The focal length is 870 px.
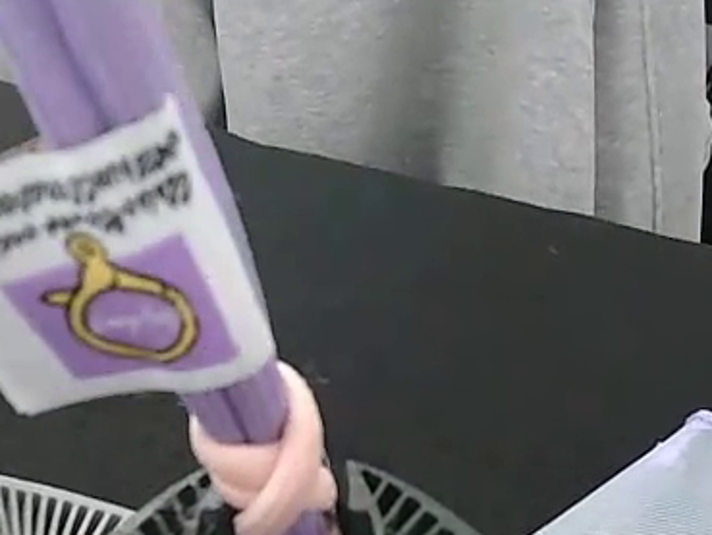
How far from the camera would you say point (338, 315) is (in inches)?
14.94

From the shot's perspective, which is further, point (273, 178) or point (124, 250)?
point (273, 178)

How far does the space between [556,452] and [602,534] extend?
0.04 metres

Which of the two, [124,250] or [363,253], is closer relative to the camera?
[124,250]

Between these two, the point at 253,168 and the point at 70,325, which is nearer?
the point at 70,325

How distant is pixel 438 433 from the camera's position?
323 mm

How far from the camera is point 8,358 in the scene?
0.306 ft

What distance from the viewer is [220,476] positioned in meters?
0.11

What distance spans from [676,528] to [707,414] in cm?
5.8

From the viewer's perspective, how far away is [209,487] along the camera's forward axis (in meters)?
0.12

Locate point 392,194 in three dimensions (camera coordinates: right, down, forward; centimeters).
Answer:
(1.9, -3.8, 45.7)

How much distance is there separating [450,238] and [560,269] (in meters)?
0.06

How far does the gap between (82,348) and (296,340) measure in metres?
0.27

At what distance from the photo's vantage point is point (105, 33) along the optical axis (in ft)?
0.26

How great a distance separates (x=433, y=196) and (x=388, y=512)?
13.80 inches

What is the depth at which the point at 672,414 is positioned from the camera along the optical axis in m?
0.33

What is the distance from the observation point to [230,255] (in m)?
0.09

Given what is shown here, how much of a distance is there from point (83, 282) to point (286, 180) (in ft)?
1.26

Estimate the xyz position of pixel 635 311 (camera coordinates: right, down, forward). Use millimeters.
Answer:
(120, 19, 377)

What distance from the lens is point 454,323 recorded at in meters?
0.37

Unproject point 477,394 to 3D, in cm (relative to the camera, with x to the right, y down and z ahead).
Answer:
(4.7, 5.0, 33.9)
